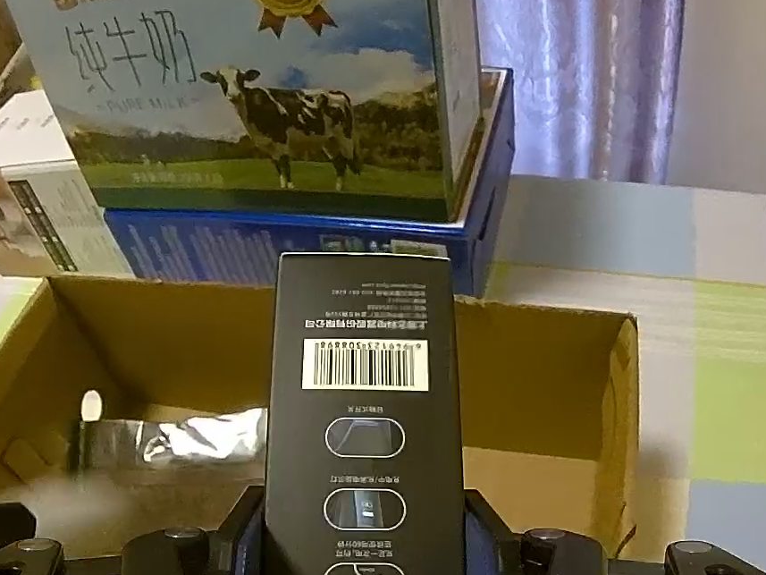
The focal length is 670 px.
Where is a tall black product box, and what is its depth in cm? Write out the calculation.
Position in the image: (365, 442)
Edge pixels: (266, 471), (461, 471)
Apparent size = 461 − 266 = 195 px
Physical size ≈ 3.8 cm
Depth = focal length × physical size ÷ apparent size = 670 × 3.8 ÷ 195 = 13.1 cm
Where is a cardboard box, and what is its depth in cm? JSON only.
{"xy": [186, 343], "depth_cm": 39.0}
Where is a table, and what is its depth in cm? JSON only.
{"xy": [722, 352], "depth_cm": 41.7}
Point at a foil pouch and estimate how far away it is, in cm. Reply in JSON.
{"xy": [186, 442], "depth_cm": 37.1}
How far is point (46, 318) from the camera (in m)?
0.376
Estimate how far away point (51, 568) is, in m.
0.080
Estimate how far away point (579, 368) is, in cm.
32.1
